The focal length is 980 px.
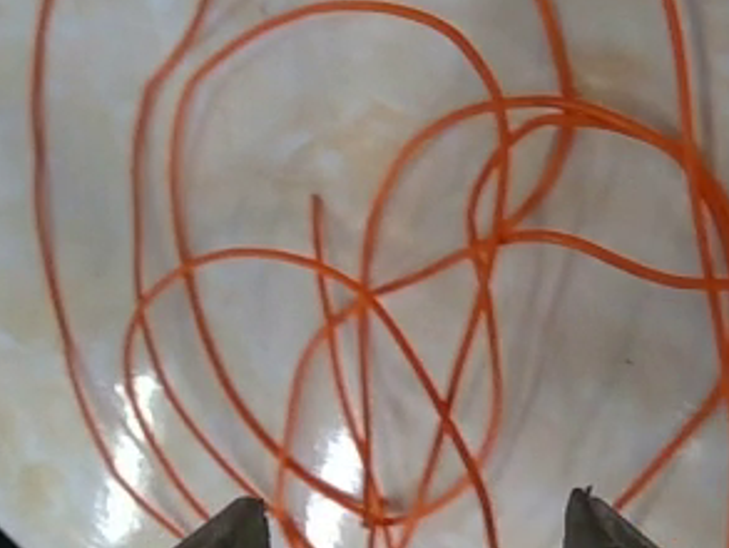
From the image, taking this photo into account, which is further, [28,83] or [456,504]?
[28,83]

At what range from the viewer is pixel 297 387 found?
22.0 cm

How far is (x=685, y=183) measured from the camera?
15.7 centimetres

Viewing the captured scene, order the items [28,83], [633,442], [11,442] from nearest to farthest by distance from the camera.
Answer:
[633,442] → [28,83] → [11,442]

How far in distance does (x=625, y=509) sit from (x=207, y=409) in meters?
0.11

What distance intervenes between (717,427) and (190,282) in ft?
0.42

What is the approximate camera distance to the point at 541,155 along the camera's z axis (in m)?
0.17

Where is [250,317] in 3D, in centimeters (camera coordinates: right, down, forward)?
(-2.6, 1.0, 22.4)

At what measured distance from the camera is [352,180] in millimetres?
199

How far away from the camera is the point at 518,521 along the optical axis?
190mm

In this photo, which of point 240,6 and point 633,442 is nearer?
point 633,442

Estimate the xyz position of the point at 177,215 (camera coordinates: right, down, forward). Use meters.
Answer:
(-0.043, -0.013, 0.232)

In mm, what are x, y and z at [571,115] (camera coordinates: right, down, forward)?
(35, -26, 166)

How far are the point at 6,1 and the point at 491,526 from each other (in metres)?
0.17

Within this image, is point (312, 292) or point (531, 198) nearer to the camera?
point (531, 198)

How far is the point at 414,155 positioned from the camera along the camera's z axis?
188mm

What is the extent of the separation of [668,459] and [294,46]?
10.8 centimetres

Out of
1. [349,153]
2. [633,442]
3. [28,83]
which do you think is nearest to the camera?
[633,442]

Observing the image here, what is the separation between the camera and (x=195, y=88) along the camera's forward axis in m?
0.22

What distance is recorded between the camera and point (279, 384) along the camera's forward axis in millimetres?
224

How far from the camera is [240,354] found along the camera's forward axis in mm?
229

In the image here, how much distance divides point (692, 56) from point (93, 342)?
17.3 cm

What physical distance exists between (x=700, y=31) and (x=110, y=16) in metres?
0.14
